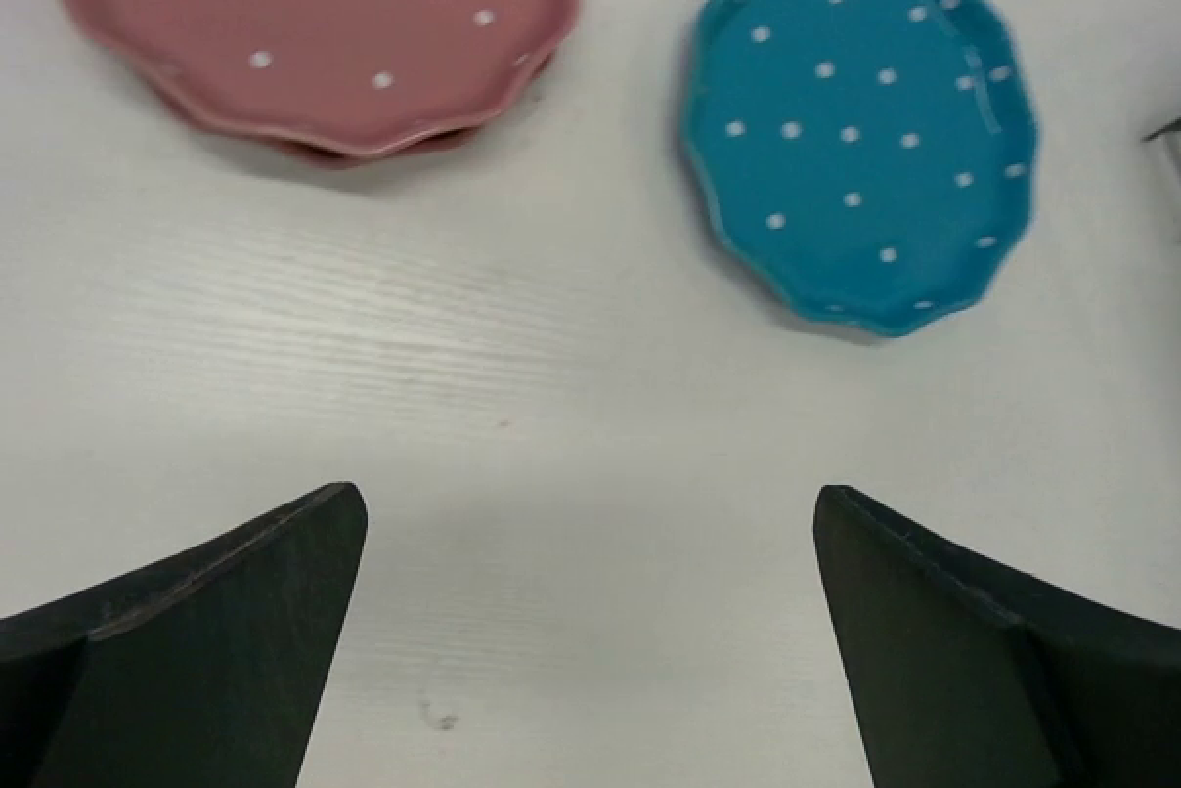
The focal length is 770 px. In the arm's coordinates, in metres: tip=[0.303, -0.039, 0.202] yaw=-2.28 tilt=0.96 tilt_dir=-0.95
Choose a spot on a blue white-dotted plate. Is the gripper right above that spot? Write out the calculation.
Blue white-dotted plate: pixel (863, 133)
Going straight down, the gripper lands at: (461, 467)
Gap right in the picture: about 0.188 m
Gap up in the picture: about 0.162 m
Picture right, in the arm's axes = (cos(yaw), sin(yaw)) = (cos(-2.28), sin(-2.28)) = (-0.651, -0.759)
Picture up, in the arm's axes = (-sin(yaw), cos(yaw)) = (0.759, -0.651)
Move = gap right * picture right + gap up * picture up = 0.188 * (-0.651, -0.759) + 0.162 * (0.759, -0.651) = (0.001, -0.248) m
New position = tip + move = (0.303, -0.039) + (0.001, -0.248) = (0.304, -0.287) m
Distance to move = sqrt(0.001^2 + (-0.248)^2) = 0.248 m
Lined up (within 0.02 m)? 0.248 >= 0.02, so no
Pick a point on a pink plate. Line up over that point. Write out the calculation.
Pink plate: pixel (345, 42)
Going straight down, the gripper lands at: (461, 467)
Gap right in the picture: about -0.051 m
Gap up in the picture: about 0.159 m
Picture right, in the arm's axes = (cos(yaw), sin(yaw)) = (cos(-2.28), sin(-2.28)) = (-0.651, -0.759)
Picture up, in the arm's axes = (-sin(yaw), cos(yaw)) = (0.759, -0.651)
Move = gap right * picture right + gap up * picture up = -0.051 * (-0.651, -0.759) + 0.159 * (0.759, -0.651) = (0.154, -0.065) m
New position = tip + move = (0.303, -0.039) + (0.154, -0.065) = (0.457, -0.104) m
Distance to move = sqrt(0.154^2 + (-0.065)^2) = 0.167 m
Already lined up (within 0.02 m)? 0.167 >= 0.02, so no
